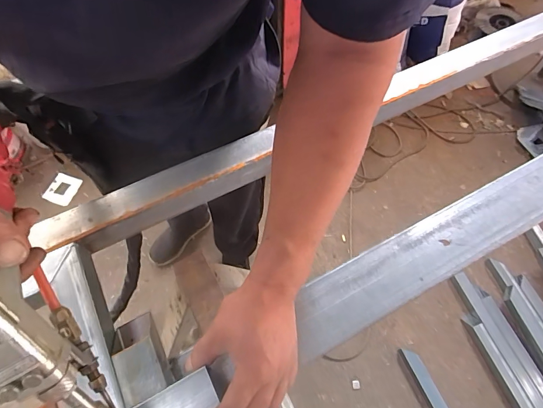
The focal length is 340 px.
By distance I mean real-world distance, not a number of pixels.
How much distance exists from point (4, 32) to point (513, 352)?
1358mm

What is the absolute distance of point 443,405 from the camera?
986 millimetres

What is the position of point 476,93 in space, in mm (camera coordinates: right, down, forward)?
(966, -517, 1587)

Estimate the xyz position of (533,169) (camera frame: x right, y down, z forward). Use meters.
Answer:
(0.382, -0.049, 0.486)

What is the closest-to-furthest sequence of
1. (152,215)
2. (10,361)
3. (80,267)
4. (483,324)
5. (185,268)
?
(10,361), (80,267), (152,215), (185,268), (483,324)

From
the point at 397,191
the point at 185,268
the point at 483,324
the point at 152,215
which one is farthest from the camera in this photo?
the point at 397,191

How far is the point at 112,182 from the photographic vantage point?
0.663 meters

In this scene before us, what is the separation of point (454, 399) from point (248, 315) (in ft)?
3.420

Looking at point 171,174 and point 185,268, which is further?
point 185,268

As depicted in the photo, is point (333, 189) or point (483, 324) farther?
point (483, 324)

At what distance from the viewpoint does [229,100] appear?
1.511ft

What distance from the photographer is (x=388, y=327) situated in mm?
1117

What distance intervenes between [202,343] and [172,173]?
0.212 meters

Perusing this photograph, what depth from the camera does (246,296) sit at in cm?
33.2

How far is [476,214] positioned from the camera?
458mm

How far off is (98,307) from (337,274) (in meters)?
0.272

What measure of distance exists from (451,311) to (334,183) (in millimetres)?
1058

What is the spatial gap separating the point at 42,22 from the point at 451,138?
5.116 feet

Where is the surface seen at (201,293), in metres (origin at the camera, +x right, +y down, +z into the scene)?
(-0.099, 0.127, 0.491)

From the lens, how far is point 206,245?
1253mm

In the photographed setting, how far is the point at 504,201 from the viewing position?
0.462 metres

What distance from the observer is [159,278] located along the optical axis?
1.201m

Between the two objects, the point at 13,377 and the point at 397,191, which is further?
the point at 397,191
